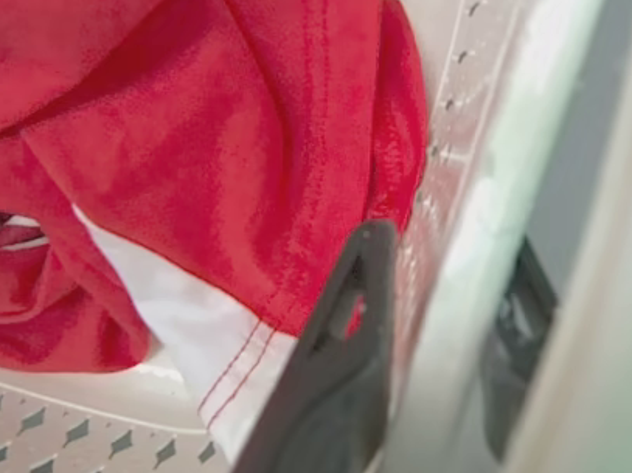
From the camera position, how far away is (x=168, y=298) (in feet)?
0.65

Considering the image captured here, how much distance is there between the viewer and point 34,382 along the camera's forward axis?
0.767 ft

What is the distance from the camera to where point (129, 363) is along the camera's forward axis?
226 millimetres

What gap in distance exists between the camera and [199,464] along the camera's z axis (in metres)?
0.22

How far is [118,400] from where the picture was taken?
0.765 ft
